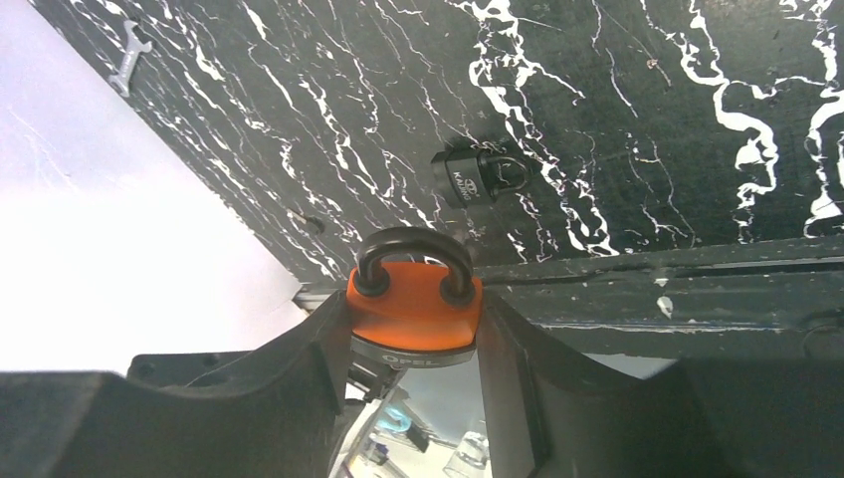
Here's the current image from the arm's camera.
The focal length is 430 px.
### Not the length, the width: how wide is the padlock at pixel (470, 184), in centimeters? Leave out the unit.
5.1

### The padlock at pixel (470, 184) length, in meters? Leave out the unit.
0.087

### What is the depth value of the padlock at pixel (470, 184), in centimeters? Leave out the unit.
39.3

